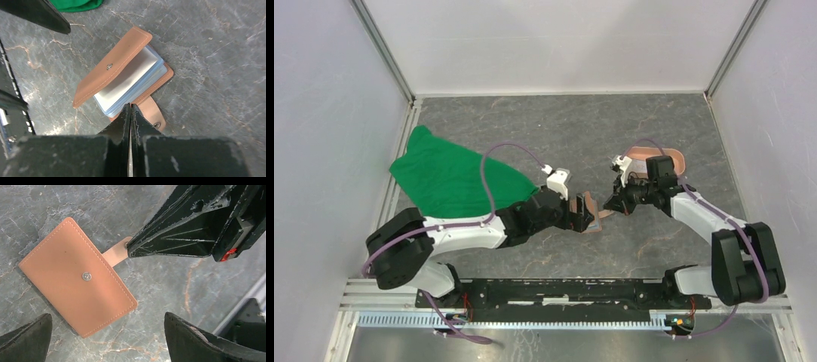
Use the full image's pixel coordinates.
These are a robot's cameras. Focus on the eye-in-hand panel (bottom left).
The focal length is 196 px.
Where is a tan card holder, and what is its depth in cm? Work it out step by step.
Pixel: (80, 284)
Opposite edges: (54, 228), (128, 312)
Span in pixels = √((128 − 54)² + (312 − 228)²) = 112 px
Real span ≈ 10.3 cm
Distance from the camera = focal length × real span / span in pixels = 196 × 10.3 / 112 = 18.0 cm
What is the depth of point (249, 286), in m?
0.41
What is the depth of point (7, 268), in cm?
20.2
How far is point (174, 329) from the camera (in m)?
0.13
